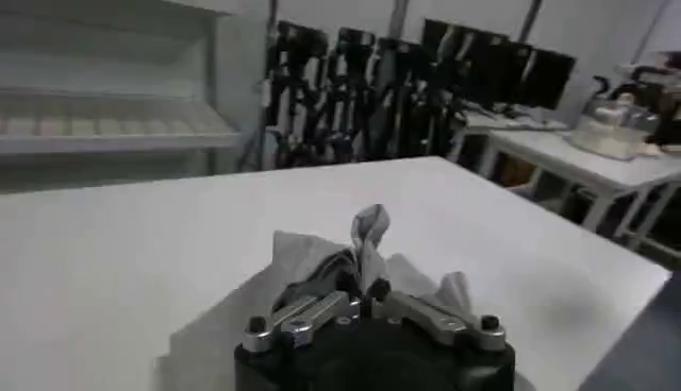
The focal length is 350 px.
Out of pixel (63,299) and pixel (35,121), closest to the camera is pixel (63,299).
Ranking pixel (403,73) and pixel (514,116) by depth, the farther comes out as pixel (514,116).
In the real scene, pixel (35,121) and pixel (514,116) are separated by 233.8 cm, point to point.
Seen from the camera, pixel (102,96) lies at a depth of 113.7 cm.
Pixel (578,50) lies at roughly 306.5 cm from the camera.
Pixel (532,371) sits 39.0 cm from the camera.
